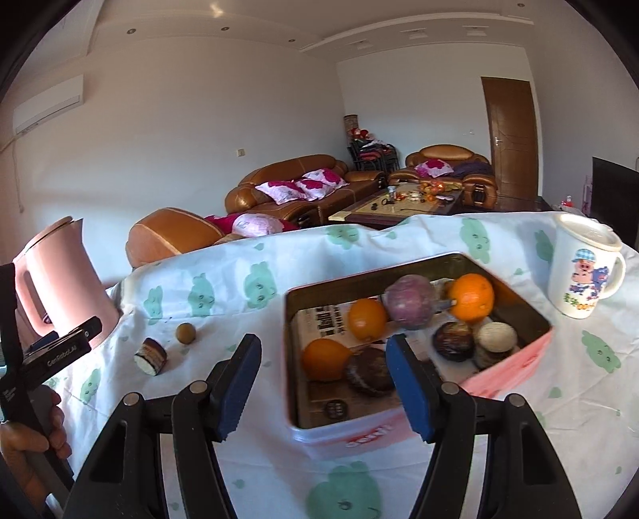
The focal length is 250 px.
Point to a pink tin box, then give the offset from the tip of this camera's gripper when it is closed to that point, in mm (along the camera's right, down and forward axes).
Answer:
[515, 369], offset (130, 28, -11)

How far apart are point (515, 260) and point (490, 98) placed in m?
4.342

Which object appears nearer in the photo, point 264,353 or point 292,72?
point 264,353

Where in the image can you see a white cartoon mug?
(585,272)

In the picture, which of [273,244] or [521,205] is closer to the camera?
[273,244]

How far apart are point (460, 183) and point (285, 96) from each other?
2695 millimetres

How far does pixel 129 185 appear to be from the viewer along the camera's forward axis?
63.39 inches

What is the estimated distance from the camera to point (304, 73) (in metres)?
2.962

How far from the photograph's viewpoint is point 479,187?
2.524 meters

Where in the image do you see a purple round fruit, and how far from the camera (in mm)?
[411,304], 197 mm

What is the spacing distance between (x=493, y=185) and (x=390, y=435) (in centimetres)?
340.4

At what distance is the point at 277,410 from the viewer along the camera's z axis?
169mm

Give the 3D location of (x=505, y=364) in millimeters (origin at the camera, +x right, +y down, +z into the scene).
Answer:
(114, 56, 114)

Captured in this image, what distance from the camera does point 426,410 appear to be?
0.063 meters

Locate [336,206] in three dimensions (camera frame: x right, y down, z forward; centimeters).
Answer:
(15.0, -71.7, 249.2)

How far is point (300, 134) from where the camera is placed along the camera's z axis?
3.210m

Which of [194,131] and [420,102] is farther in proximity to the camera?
[420,102]

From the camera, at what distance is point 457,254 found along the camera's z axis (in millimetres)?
244

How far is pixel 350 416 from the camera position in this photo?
0.511 feet

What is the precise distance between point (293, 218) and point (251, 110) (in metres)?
1.754
